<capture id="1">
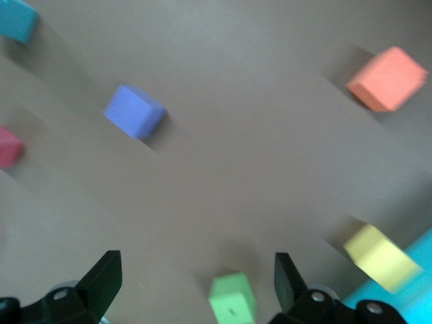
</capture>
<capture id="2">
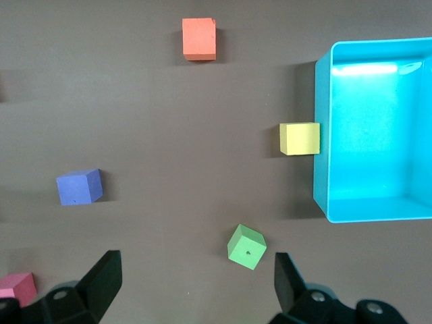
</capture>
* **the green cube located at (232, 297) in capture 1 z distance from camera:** 439 mm
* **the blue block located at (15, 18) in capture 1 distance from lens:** 448 mm
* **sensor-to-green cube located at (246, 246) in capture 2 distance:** 542 mm
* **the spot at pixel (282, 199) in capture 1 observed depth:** 457 mm
